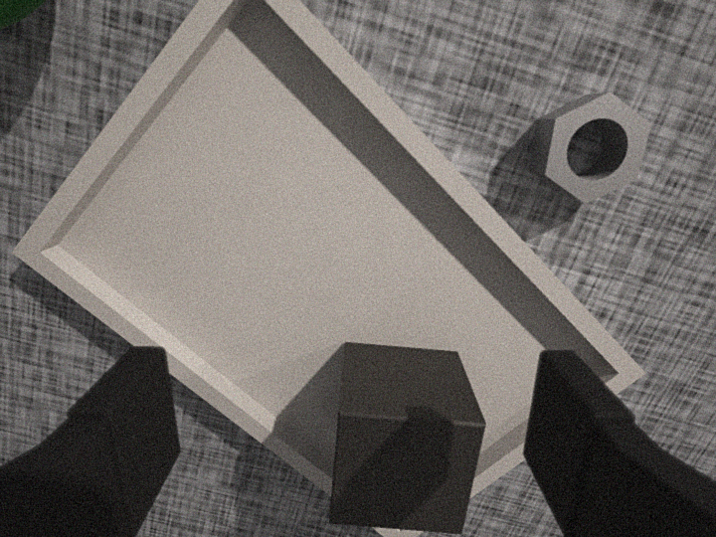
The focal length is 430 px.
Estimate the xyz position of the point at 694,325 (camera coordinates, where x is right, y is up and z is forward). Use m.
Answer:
(0.116, -0.020, 0.149)

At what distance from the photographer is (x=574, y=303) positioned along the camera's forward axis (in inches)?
5.32

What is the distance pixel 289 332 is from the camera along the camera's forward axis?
0.490 feet

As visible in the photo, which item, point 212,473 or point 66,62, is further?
point 212,473

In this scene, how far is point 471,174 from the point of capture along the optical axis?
0.440ft

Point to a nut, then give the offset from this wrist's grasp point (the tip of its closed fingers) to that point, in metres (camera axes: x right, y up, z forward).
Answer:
(612, 157), offset (0.074, 0.060, 0.035)

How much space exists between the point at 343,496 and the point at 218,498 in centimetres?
8.3

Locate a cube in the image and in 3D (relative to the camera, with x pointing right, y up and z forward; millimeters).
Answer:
[405,440], at (13, -46, 115)

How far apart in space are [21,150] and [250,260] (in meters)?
0.078

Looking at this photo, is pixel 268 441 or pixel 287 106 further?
pixel 268 441

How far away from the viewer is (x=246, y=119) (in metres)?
0.127

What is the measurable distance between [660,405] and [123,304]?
0.194 metres

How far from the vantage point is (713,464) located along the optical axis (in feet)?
0.551

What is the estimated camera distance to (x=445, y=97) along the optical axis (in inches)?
5.00

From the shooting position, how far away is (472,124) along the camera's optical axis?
0.424 feet

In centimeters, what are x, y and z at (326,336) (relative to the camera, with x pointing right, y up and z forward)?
(-1.1, -2.4, 15.0)

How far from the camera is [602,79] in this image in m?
0.125

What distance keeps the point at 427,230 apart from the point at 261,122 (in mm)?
60

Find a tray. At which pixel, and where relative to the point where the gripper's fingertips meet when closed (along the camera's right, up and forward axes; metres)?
(300, 240), offset (-0.017, 0.037, 0.049)

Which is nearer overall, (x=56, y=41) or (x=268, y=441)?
(x=56, y=41)
